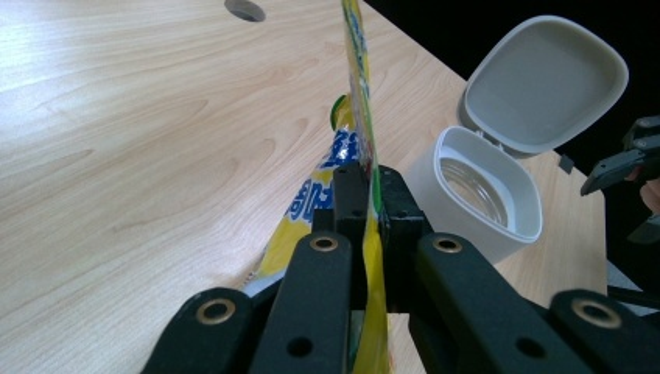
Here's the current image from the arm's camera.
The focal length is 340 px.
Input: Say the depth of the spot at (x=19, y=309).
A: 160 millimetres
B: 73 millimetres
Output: A: 160 millimetres
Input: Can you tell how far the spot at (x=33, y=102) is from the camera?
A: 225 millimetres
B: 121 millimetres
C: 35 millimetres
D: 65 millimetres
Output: A: 225 millimetres
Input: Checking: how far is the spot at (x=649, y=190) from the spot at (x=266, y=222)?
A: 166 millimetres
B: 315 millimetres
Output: B: 315 millimetres
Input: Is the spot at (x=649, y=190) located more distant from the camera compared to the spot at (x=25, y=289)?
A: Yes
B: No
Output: A: Yes
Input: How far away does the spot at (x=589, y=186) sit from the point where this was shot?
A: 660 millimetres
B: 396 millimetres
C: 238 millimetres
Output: C: 238 millimetres
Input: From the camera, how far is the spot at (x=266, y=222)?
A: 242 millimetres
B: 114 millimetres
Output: A: 242 millimetres
